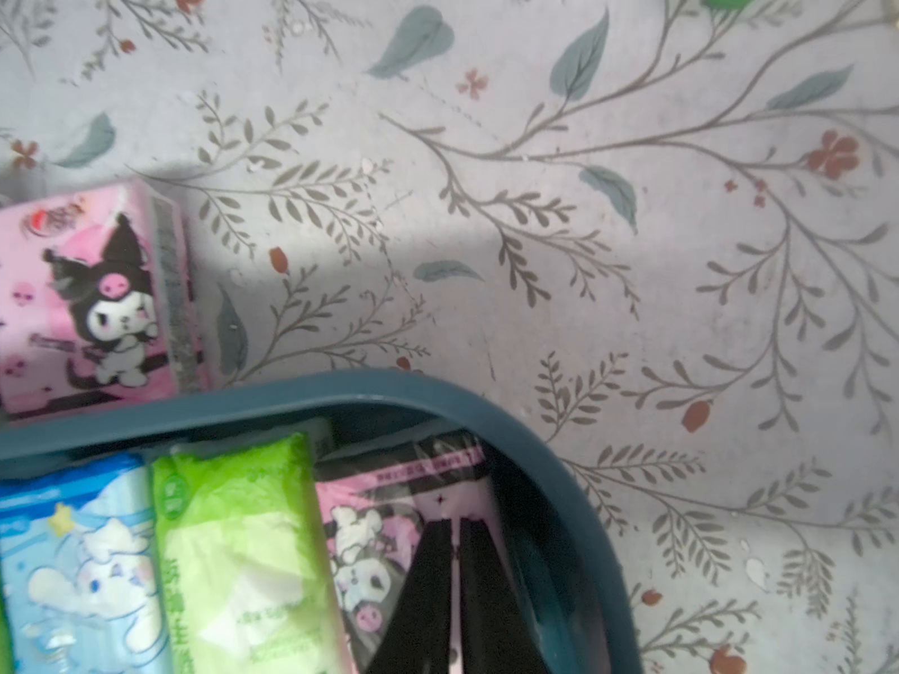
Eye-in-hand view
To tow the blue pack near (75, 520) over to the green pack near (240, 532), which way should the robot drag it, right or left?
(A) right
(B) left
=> A
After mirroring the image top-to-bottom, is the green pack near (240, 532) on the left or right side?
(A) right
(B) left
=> B
